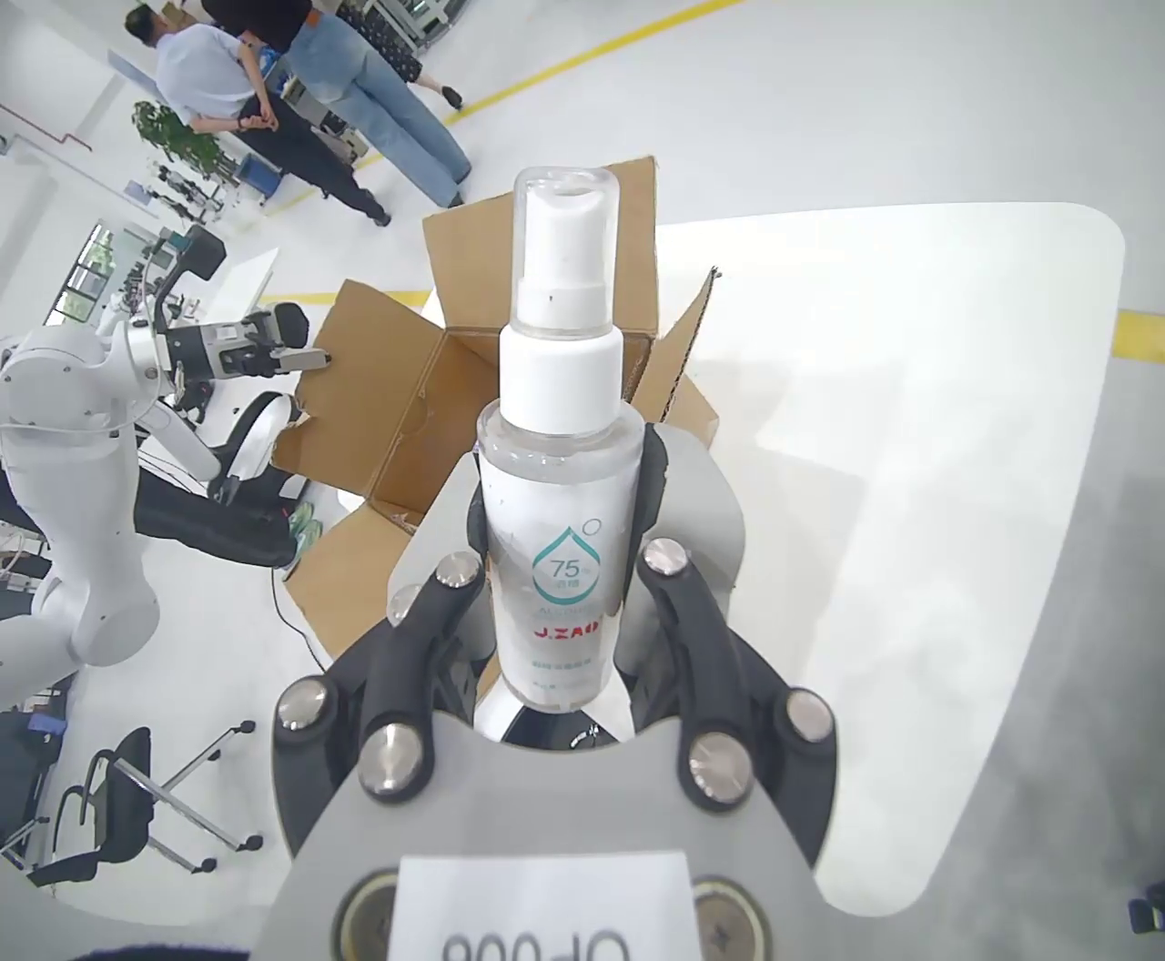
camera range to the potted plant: 4.57 m.
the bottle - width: 0.04 m.
